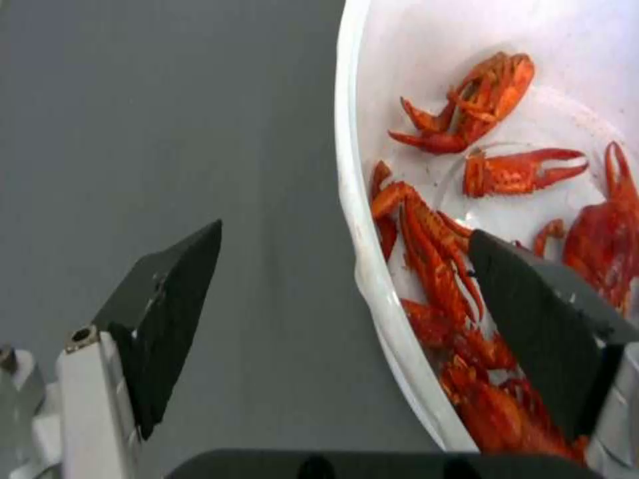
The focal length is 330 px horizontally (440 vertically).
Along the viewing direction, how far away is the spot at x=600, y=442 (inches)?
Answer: 2.8 in
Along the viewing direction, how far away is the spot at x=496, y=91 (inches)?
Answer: 7.2 in
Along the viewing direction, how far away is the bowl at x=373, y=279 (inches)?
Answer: 3.6 in
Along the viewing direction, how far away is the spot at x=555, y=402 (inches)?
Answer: 3.3 in
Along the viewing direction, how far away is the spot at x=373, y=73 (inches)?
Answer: 6.4 in
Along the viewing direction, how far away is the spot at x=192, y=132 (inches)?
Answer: 8.5 in
